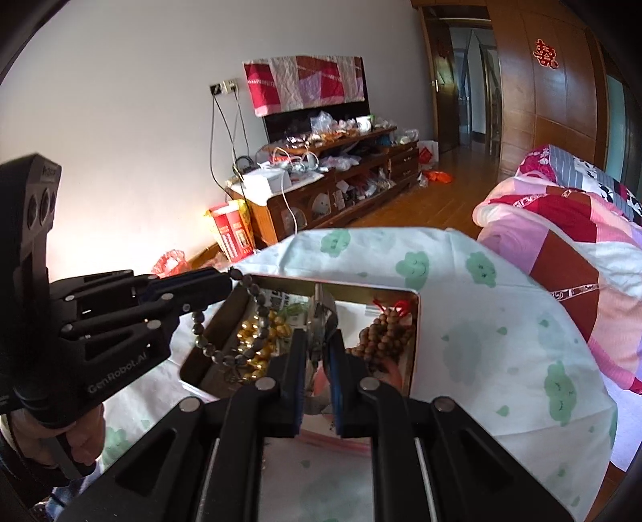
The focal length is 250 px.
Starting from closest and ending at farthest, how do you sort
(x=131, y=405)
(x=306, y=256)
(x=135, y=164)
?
(x=131, y=405) → (x=306, y=256) → (x=135, y=164)

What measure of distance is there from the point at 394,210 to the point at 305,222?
2.278 ft

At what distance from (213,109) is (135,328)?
146.2 centimetres

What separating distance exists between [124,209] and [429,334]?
1467 mm

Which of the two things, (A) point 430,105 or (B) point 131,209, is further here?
(A) point 430,105

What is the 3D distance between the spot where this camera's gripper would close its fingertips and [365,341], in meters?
0.089

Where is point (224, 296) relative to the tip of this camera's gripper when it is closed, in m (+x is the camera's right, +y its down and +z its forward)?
(-0.061, -0.021, 0.031)

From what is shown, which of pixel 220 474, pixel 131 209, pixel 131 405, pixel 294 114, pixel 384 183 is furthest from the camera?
pixel 384 183

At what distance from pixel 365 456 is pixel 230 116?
1.545 metres

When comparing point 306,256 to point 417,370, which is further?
point 306,256

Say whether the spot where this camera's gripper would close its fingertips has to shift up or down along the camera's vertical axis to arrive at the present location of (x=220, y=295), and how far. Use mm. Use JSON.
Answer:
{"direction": "up", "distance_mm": 22}

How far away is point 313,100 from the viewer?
1.255m

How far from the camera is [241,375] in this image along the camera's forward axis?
0.216 meters

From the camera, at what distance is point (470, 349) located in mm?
200

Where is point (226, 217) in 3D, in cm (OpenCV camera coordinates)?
(-46.0, -30.2, 123.5)

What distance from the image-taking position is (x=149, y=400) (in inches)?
7.84

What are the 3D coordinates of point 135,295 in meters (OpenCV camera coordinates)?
(-0.122, 0.015, 0.136)

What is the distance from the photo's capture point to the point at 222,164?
128.4 centimetres

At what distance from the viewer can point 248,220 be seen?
4.343 ft

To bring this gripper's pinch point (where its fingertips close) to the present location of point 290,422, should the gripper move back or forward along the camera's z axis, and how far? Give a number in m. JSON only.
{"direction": "back", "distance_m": 0.065}

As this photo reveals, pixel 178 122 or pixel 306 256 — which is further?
pixel 178 122

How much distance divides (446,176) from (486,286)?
7.002 ft

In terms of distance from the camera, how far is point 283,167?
4.079 feet

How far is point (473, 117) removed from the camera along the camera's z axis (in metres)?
3.076

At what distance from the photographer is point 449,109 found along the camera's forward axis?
7.730 ft

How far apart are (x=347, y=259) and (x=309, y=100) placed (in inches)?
54.46

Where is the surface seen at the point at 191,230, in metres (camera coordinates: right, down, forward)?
(-0.744, -0.265, 1.358)
